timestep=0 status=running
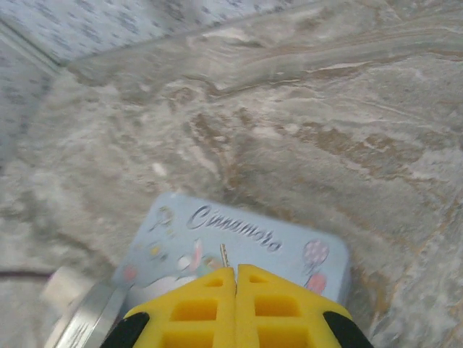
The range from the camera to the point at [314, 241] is 19 cm.
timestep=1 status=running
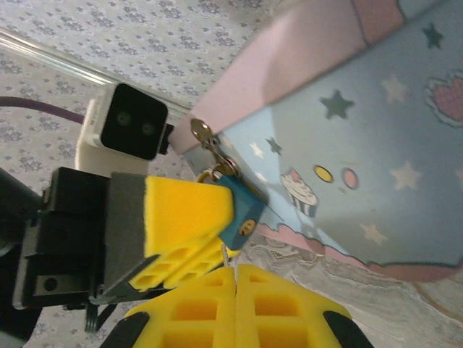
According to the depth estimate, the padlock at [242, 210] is 12 cm from the camera.
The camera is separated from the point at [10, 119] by 69 cm.
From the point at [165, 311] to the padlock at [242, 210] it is 6 cm.
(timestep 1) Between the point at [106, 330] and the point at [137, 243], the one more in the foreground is the point at [137, 243].
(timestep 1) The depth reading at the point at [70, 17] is 65 cm.
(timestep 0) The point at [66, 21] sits 59 cm from the camera.
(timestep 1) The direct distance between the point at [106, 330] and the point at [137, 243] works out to 69 cm.
